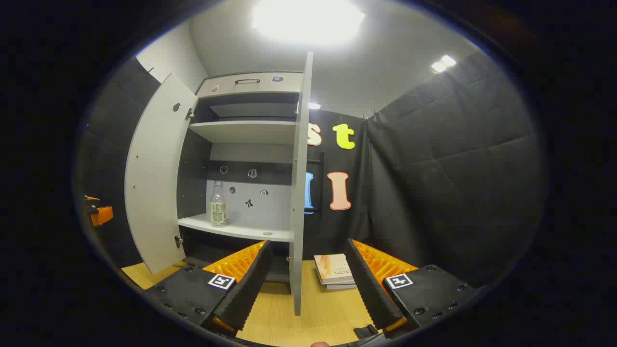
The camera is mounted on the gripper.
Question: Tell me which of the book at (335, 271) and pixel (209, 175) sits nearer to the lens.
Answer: It's the book at (335, 271).

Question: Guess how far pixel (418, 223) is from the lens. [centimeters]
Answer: The depth is 68.9 cm.

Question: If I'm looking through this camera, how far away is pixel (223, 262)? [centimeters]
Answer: About 8.8 cm from the camera.

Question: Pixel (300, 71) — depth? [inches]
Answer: Roughly 21.8 in.

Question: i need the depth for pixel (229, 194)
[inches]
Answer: Somewhere near 28.6 in.

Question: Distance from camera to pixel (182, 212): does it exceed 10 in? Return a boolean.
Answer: true

